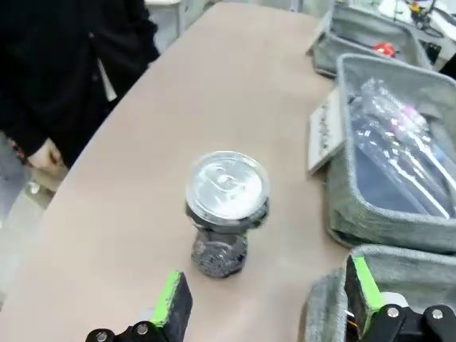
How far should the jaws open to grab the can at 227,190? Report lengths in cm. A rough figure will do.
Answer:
5 centimeters
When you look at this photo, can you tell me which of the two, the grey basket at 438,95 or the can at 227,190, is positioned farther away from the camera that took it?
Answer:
The grey basket
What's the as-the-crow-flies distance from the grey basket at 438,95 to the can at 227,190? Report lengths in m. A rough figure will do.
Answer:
0.44 meters
